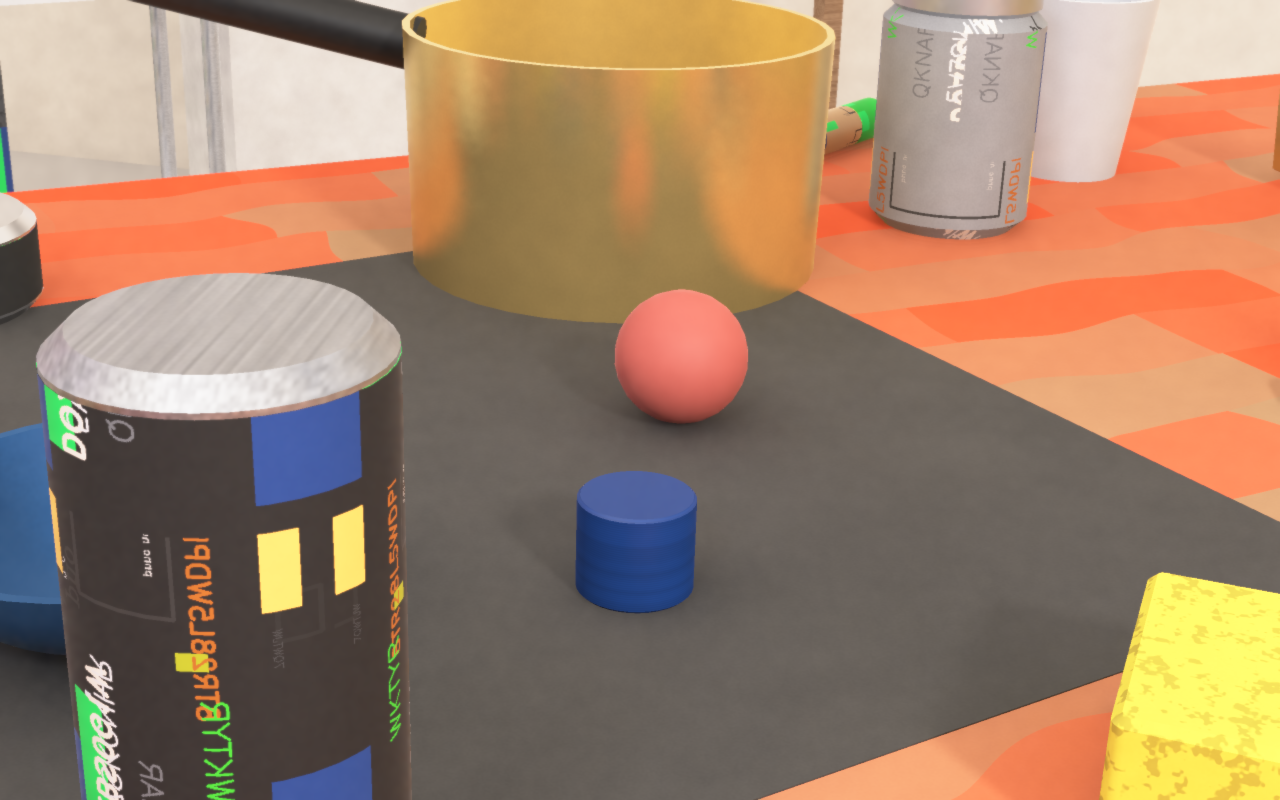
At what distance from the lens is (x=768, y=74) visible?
0.653 m

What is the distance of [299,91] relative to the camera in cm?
193.2

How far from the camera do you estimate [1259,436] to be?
58.7 cm

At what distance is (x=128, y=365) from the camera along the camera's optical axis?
250 mm

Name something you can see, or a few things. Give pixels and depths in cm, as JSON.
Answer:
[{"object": "ball", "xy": [681, 356], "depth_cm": 55.7}, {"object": "cylinder", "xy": [635, 541], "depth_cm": 45.6}]

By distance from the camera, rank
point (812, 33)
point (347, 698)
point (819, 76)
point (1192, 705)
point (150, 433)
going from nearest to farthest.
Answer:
point (150, 433), point (347, 698), point (1192, 705), point (819, 76), point (812, 33)

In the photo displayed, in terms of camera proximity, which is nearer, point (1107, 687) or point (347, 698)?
point (347, 698)

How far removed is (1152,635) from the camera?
0.388 meters

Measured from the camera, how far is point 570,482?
0.538 m

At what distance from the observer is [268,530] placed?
9.99 inches

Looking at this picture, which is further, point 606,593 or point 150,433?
point 606,593

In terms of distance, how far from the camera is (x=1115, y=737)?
35.8 cm

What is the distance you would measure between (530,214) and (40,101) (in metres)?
2.769

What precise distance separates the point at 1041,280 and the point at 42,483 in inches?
16.28

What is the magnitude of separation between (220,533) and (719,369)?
0.321 m

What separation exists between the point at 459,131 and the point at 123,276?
5.92 inches

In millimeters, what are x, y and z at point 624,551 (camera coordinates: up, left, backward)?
(-38, 4, -457)

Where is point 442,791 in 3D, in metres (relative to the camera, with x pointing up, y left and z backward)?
(-0.084, 0.043, -0.389)
